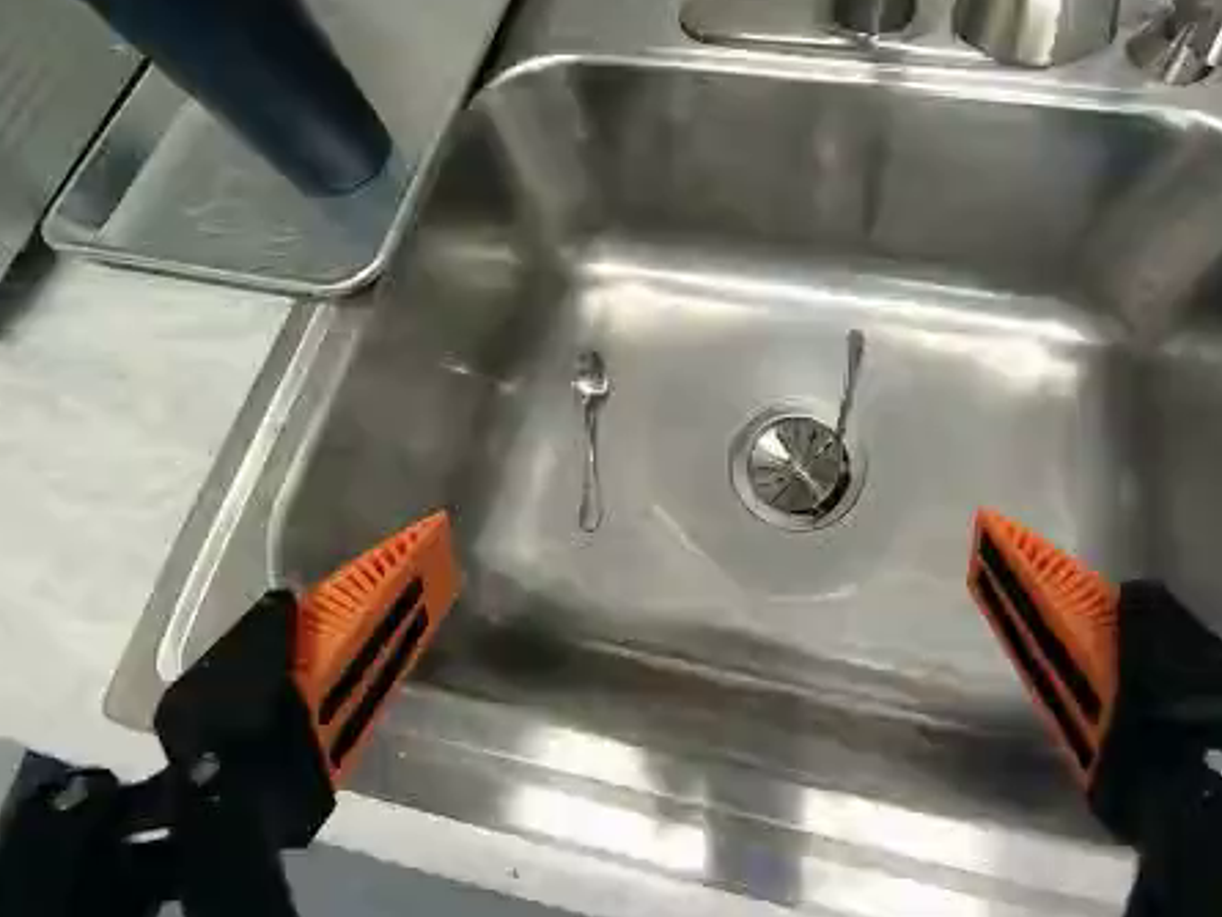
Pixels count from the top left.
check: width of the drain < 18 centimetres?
yes

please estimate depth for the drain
around 56.2 centimetres

